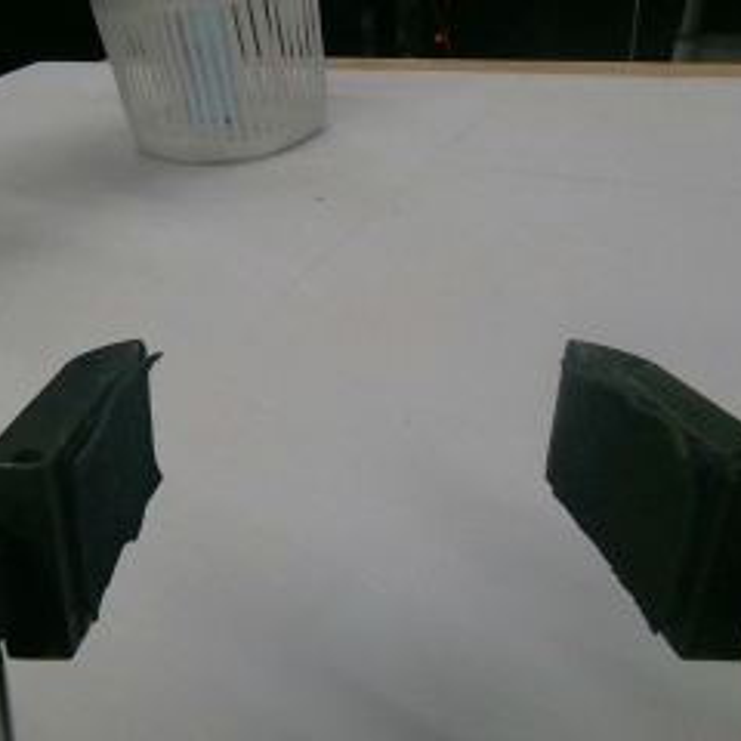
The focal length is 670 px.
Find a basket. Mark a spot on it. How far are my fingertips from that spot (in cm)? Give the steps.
Where the fingertips would meet: pixel (351, 409), depth: about 11.2 cm
Basket: pixel (214, 78), depth: about 34.2 cm
Ahead = object depth - fingertip depth = 34.2 - 11.2 = 23.0 cm
Right of the fingertips: about -5.2 cm
Down from the fingertips: about -15.5 cm
Distance = sqrt(ahead^2 + right^2 + down^2) = sqrt(23.0^2 + (-5.2)^2 + (-15.5)^2) = 28.2 cm
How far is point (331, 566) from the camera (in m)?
0.160
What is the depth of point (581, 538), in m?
0.156
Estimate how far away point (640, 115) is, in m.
0.348
